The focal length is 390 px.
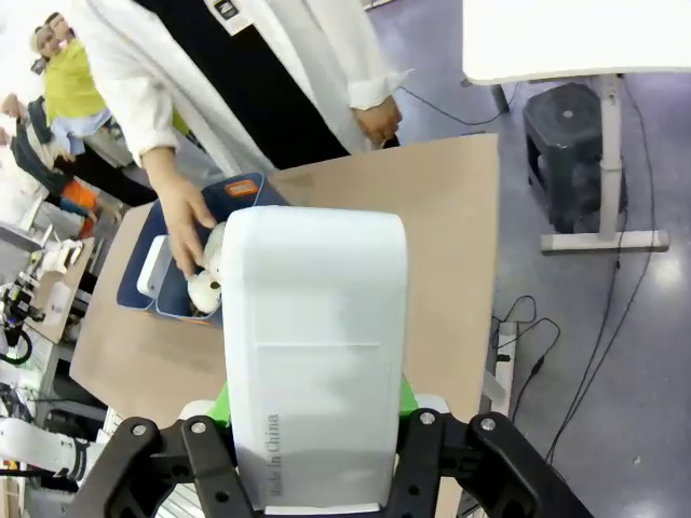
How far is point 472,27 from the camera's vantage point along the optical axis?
75.0 centimetres

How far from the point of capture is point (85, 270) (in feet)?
5.936

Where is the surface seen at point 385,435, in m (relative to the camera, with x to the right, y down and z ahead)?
(0.011, 0.045, 0.099)

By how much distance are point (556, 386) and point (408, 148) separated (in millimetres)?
894

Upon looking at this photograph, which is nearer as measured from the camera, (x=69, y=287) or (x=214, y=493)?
(x=214, y=493)

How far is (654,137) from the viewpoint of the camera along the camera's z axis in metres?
1.182

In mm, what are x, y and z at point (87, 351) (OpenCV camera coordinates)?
(-791, 258, 997)

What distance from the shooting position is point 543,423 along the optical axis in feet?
3.391

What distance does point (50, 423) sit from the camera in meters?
1.528

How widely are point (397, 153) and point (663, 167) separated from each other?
4.049ft

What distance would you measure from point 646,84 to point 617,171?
0.999 meters

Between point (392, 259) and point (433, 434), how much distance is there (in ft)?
0.160

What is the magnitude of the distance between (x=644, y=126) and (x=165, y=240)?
1.779 m

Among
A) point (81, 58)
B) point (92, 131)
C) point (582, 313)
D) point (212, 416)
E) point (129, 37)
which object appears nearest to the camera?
point (212, 416)

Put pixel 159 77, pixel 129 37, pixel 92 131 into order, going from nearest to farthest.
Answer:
pixel 129 37
pixel 159 77
pixel 92 131

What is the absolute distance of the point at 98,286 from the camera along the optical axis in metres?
1.136

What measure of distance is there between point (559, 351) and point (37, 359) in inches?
98.11

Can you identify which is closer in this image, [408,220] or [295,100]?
[408,220]

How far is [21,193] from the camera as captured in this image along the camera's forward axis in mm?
3526

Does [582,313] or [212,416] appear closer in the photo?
[212,416]

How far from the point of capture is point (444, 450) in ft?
0.322

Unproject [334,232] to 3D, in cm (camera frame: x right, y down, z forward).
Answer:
(-0.3, -0.8, 9.3)

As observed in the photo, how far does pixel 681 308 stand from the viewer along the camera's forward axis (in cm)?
92.1
